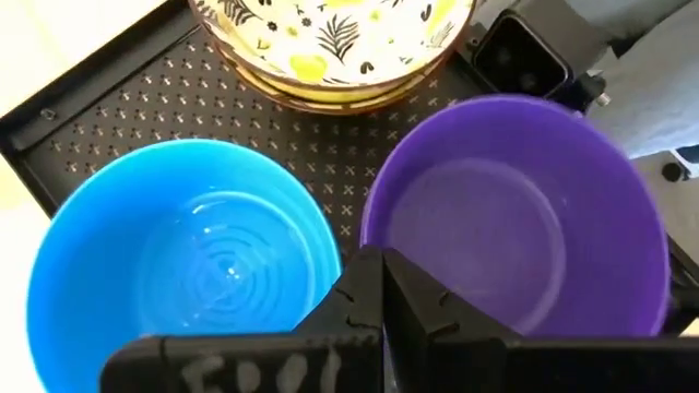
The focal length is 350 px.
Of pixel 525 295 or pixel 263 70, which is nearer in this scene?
pixel 263 70

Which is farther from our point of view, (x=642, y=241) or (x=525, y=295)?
(x=525, y=295)

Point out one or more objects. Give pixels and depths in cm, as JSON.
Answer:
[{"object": "bright blue round mini bowl", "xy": [187, 246], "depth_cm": 17.9}]

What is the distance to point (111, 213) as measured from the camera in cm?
15.1

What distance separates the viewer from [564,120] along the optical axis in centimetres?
14.5

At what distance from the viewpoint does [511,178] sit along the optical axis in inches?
7.07

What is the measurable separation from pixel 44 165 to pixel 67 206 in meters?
0.090

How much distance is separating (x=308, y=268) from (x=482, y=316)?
121 mm

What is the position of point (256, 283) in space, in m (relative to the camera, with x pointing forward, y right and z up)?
(0.179, -0.049, -0.042)

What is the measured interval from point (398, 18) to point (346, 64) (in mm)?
36

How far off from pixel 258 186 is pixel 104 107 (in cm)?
11.5

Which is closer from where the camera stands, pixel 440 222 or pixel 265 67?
pixel 265 67

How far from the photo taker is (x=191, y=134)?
0.201 m

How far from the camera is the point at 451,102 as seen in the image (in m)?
0.206

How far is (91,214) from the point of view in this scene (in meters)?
0.144

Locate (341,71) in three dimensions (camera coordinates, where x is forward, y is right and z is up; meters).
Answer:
(0.181, -0.006, 0.066)

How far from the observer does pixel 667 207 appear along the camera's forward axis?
0.979 m

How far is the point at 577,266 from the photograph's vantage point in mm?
168
